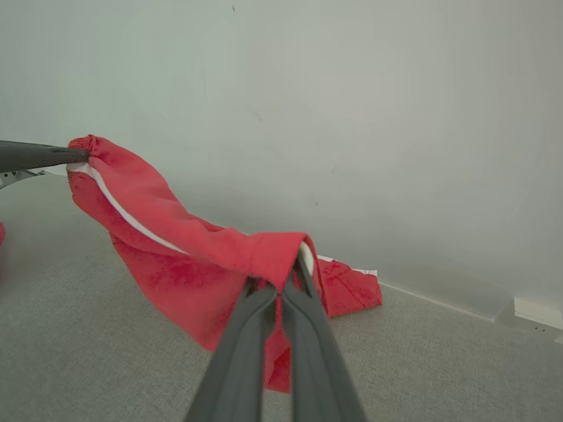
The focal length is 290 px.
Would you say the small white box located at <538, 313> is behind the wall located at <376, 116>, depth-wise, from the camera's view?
yes
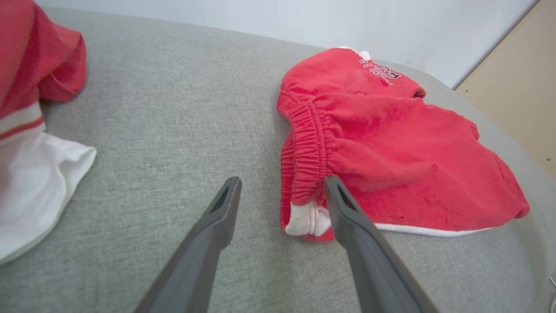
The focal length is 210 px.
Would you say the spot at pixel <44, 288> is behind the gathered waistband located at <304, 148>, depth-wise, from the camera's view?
no
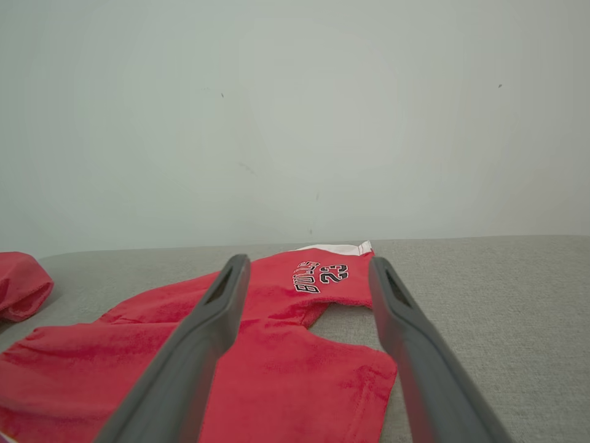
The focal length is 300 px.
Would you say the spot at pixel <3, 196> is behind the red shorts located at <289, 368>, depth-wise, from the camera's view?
yes
